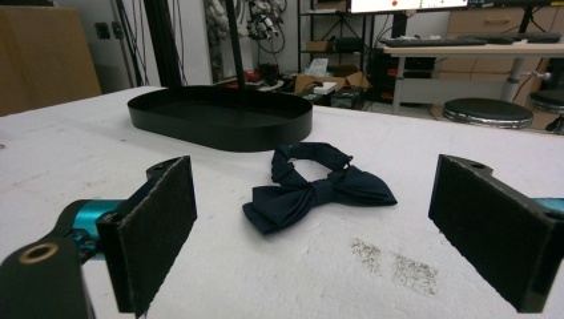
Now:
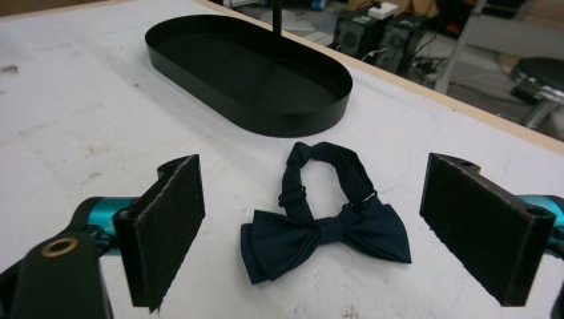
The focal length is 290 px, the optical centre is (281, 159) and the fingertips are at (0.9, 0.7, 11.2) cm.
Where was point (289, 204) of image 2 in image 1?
[281, 178]
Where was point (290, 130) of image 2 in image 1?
[269, 143]
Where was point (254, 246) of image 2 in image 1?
[259, 209]
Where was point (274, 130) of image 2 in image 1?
[255, 146]
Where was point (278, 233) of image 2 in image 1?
[278, 196]
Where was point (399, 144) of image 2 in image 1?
[363, 140]
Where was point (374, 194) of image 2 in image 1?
[350, 160]
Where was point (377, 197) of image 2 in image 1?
[355, 166]
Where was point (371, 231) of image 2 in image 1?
[357, 184]
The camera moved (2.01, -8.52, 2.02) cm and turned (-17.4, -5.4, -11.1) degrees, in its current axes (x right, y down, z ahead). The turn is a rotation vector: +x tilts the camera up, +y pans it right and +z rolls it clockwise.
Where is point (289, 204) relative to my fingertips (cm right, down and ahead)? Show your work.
Match in image 1: (281, 178)
Lens distortion: small
Without the rotation = (281, 178) rotated by (17.4, 5.4, 11.1) degrees = (314, 91)
Disparity in y = 91 - 204 = -113 px
Pixels from centre = 91 - 159 = -68 px
Depth = (focal length * move down - pixels from centre * move ahead) / disparity = (290 * (-8.52) - (-68) * 2.02) / (-113) = (-2470.8 - (-137.36)) / (-113) = -2333.44 / (-113) = 20.6 cm
Right of the camera = (x - centre x) * depth / focal length = (289 - 281) * 20.6 / 290 = 0.6 cm
Down from the camera = (y - centre y) * depth / focal length = (204 - 159) * 20.6 / 290 = 3.2 cm
Offset = (right, down, depth) - fingertips = (0.6, 3.2, 20.6) - (0.9, 0.7, 11.2) = (-0.3, 2.5, 9.4) cm
Would closing now pinch that exact spot? no
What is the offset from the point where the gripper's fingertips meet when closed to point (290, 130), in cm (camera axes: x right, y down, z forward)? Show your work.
Match in image 1: (269, 143)
Lens distortion: small
Without the rotation = (269, 143) rotated by (17.4, 5.4, 11.1) degrees = (309, 51)
Disparity in y = 51 - 130 = -79 px
Pixels from centre = 51 - 159 = -108 px
Depth = (focal length * move down - pixels from centre * move ahead) / disparity = (290 * (-8.52) - (-108) * 2.02) / (-79) = (-2470.8 - (-218.16)) / (-79) = -2252.64 / (-79) = 28.5 cm
Right of the camera = (x - centre x) * depth / focal length = (290 - 281) * 28.5 / 290 = 0.9 cm
Down from the camera = (y - centre y) * depth / focal length = (130 - 159) * 28.5 / 290 = -2.9 cm
Offset = (right, down, depth) - fingertips = (0.9, -2.9, 28.5) - (0.9, 0.7, 11.2) = (0.0, -3.6, 17.3) cm
Would closing now pinch that exact spot? no
